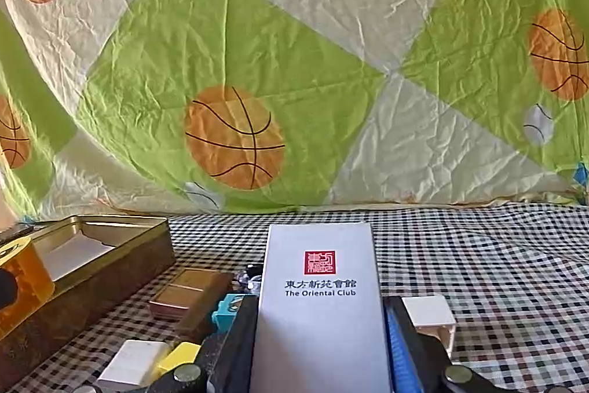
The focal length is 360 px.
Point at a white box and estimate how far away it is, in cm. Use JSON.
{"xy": [320, 370], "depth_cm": 9.4}
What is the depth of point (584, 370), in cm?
17.2
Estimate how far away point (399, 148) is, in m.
0.511
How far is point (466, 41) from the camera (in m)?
0.462
